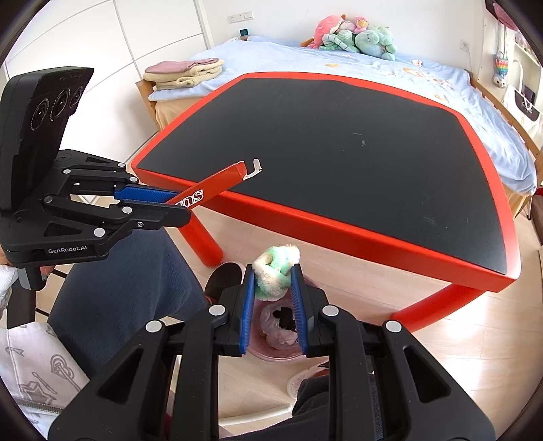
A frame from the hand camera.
Q1. Quick one: depth of the dark shoe at 222,277 in inches?
A1. approx. 25.3 in

Q2. Of the two, the crumpled green-and-white wad at 276,270 and the pink bin at 278,352, which one is farther back?
A2. the pink bin

Q3. How far away from the viewer does the surface at 396,174 sit in inches?
A3. approx. 9.4 in

Q4. If you stretched a string from the dark shoe at 222,277 straight to the pink bin at 278,352, how long would it be in inches?
A4. approx. 11.5 in

Q5. The surface at 385,191 is how far from the camera in inches?
A5. approx. 8.9 in

Q6. Please identify which of the surface at 187,298 and the surface at 267,310 is nearest the camera.
A6. the surface at 187,298

Q7. Check whether the surface at 373,78 lies at a greater depth than the surface at 416,71. Answer yes or no.
A7. no

